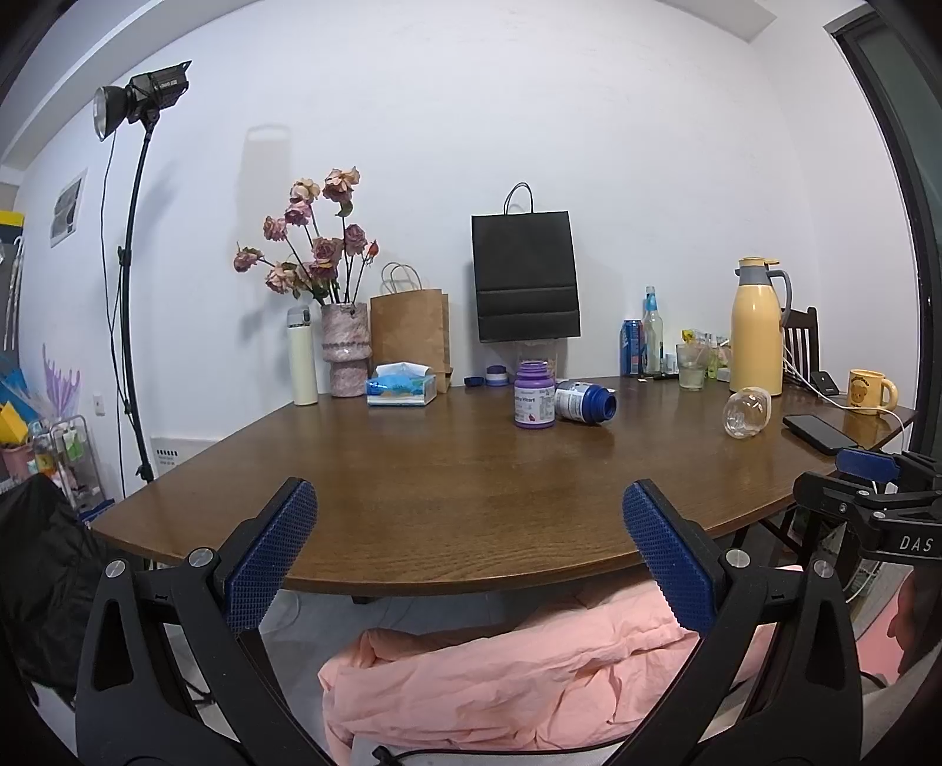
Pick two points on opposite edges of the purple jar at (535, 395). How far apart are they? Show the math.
True size ≈ 5.9 cm
Opposite edges: (514, 395), (554, 395)
Size in pixels = 554 - 514 = 40 px
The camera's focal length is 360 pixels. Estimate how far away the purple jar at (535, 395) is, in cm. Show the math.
Distance = focal length * true size / size in pixels = 360 * 5.9 / 40 = 53.1 cm
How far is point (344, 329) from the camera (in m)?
0.790
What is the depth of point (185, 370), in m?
0.925
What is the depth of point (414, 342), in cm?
83.4
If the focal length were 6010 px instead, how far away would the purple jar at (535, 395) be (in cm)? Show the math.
Distance = focal length * true size / size in pixels = 6010 * 5.9 / 40 = 886.5 cm
